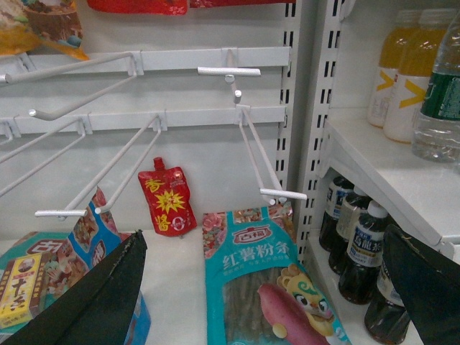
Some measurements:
Tell me how far the end effector's fingertips are from the green wrap label at (441, 104). Estimated at 38.0 centimetres.
